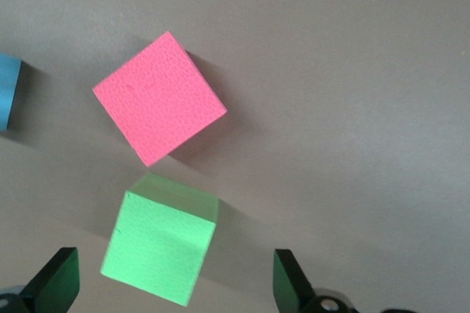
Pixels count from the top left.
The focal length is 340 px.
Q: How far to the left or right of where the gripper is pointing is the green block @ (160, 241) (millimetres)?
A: 12 mm to the left
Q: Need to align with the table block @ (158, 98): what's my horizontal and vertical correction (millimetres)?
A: 13 mm to the left and 85 mm up
